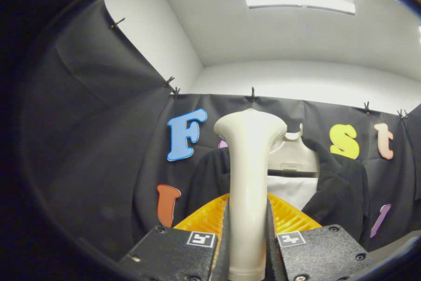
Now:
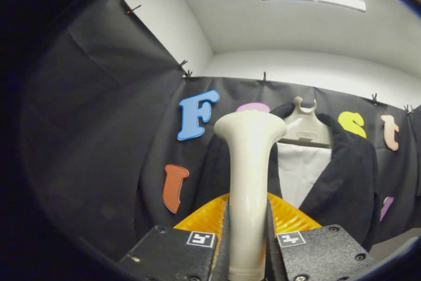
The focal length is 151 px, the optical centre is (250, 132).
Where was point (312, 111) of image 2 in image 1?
[298, 137]
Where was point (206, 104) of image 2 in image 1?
[194, 124]
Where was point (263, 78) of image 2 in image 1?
[252, 94]
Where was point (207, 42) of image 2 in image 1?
[196, 55]
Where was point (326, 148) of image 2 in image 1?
[312, 178]
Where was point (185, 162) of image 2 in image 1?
[176, 182]
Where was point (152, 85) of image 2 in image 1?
[140, 104]
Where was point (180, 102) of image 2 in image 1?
[169, 122]
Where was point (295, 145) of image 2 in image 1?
[280, 177]
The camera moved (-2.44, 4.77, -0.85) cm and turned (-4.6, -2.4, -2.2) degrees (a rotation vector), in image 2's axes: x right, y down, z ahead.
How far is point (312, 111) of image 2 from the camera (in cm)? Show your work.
Same point in image 1: (298, 137)
Lens distortion: too large to triangulate
Depth ≈ 32.2 cm
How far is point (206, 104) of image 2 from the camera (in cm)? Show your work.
Same point in image 1: (194, 124)
Lens distortion: too large to triangulate
Depth ≈ 77.5 cm
